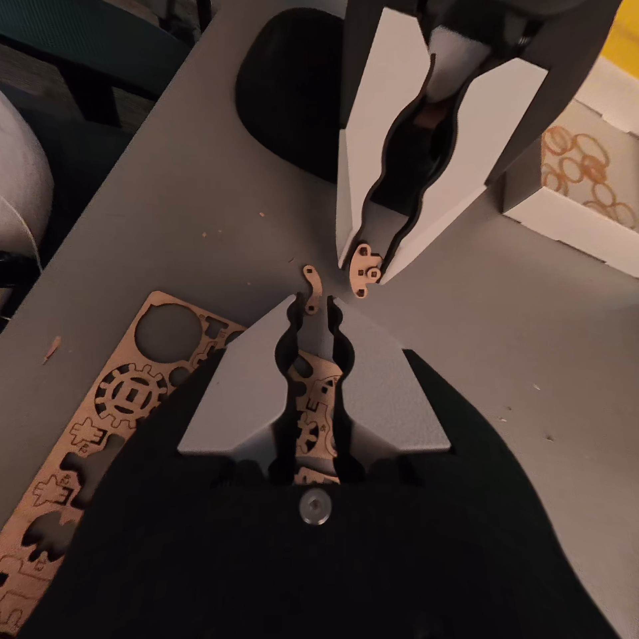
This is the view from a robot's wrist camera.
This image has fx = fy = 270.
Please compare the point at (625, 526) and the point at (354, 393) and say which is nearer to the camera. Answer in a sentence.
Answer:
I'd say the point at (354, 393).
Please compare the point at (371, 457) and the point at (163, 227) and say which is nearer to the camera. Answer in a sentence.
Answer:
I'd say the point at (371, 457).
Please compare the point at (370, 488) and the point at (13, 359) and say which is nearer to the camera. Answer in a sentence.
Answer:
I'd say the point at (370, 488).
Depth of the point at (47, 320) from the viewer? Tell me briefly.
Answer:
12.9 centimetres.
